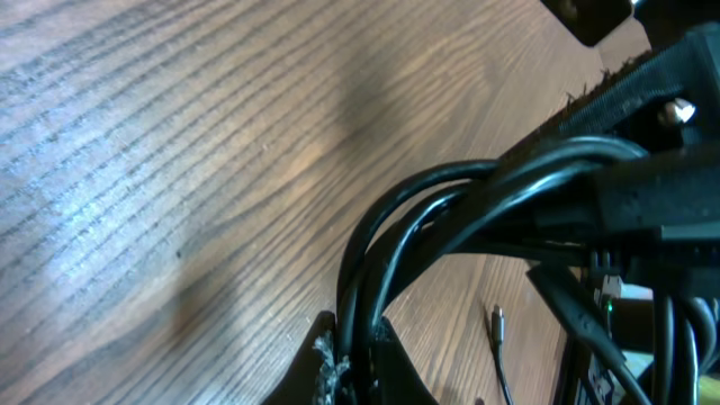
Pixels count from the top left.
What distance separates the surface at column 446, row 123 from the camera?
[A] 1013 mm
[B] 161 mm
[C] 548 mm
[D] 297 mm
D
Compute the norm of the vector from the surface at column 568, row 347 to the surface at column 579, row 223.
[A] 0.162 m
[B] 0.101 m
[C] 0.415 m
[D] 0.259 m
C
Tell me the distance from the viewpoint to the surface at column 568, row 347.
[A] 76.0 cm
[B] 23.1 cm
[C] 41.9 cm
C
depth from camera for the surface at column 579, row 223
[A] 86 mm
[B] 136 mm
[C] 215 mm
A
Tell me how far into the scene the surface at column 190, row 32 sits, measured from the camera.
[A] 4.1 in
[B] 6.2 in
B
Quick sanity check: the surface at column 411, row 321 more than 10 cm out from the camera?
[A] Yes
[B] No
A
